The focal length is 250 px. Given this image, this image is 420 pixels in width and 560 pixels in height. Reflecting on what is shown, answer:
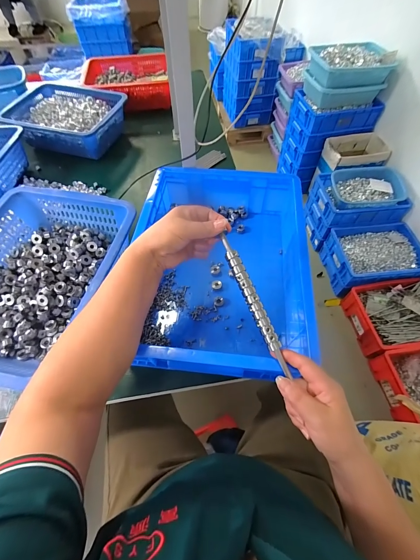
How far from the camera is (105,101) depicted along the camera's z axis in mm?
766

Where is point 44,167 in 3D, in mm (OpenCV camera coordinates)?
(-478, -325, 727)

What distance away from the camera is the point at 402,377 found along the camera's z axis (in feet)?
3.688

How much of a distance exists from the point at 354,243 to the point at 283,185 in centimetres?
98.9

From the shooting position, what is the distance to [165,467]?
47.0 cm

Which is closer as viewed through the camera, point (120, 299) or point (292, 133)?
point (120, 299)

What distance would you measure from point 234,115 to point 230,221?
5.968ft

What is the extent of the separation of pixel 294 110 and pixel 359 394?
165.2 centimetres

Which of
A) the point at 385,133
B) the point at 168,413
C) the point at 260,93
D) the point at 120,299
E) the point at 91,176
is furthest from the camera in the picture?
the point at 260,93

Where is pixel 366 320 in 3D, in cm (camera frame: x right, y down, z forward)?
(71.1, 18.6, 114.2)

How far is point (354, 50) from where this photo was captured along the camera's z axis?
1.316m

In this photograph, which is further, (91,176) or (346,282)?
(346,282)

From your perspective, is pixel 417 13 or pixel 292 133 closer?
pixel 417 13

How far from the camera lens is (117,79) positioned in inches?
33.72

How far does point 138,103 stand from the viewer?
0.847 m

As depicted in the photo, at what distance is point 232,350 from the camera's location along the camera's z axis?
0.450 metres

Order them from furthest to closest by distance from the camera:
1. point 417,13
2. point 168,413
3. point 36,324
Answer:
point 417,13
point 168,413
point 36,324

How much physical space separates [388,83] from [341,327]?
4.385 feet

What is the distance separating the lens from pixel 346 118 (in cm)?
146.0

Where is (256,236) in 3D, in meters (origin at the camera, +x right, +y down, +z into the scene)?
(0.106, -0.100, 0.574)

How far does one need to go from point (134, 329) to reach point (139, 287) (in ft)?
0.181

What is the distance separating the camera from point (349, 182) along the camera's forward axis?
4.613ft

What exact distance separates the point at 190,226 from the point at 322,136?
5.124ft
